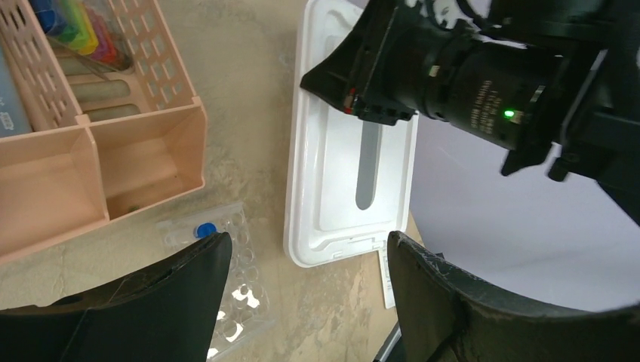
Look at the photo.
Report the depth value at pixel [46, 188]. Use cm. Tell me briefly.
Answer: From the lens, pixel [46, 188] is about 23.0 cm away.
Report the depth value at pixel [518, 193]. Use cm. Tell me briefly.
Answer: From the lens, pixel [518, 193] is about 50.7 cm away.
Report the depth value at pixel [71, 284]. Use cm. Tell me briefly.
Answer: From the lens, pixel [71, 284] is about 25.0 cm away.
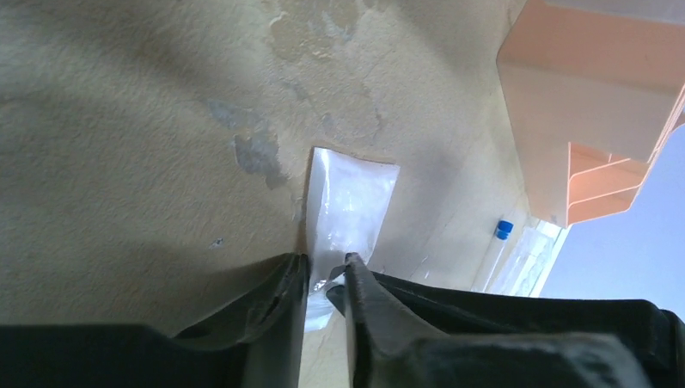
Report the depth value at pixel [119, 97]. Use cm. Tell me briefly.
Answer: From the lens, pixel [119, 97] is about 8.3 cm away.
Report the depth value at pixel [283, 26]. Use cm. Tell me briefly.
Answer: From the lens, pixel [283, 26] is about 10.7 cm away.
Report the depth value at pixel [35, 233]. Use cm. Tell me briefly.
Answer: From the lens, pixel [35, 233] is about 8.1 cm away.
